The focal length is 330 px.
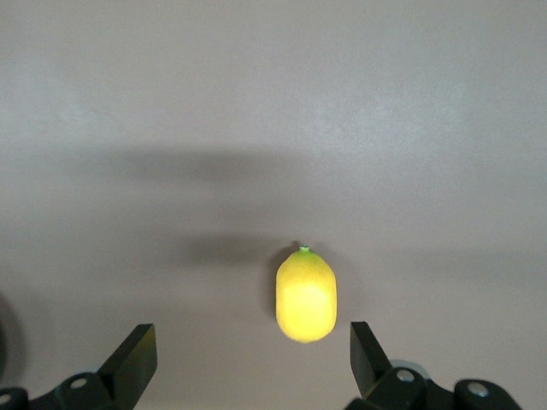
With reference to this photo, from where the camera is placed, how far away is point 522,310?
1.106ft

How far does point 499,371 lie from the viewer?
351mm

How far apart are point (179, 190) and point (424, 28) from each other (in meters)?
0.276

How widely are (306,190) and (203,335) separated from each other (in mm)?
197

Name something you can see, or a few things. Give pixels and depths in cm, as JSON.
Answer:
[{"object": "lemon", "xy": [307, 293], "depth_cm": 28.0}]

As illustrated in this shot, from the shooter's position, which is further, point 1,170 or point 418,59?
point 1,170

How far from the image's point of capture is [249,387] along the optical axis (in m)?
0.374

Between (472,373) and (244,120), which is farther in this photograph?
(472,373)

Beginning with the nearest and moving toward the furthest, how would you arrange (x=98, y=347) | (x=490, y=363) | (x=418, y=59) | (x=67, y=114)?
(x=418, y=59) < (x=67, y=114) < (x=490, y=363) < (x=98, y=347)

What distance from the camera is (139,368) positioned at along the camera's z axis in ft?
0.427

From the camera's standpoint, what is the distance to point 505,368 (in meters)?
0.350

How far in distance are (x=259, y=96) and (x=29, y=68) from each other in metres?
0.229

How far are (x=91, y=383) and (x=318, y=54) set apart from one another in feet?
0.975

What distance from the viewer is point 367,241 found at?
33.4cm

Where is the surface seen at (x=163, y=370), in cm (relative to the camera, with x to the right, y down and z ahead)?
(-12.9, 18.8, 37.7)

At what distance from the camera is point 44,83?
32.4 centimetres

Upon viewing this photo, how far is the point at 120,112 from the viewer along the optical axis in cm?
32.5

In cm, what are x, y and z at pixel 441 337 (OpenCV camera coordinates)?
(17.6, 14.0, 34.8)
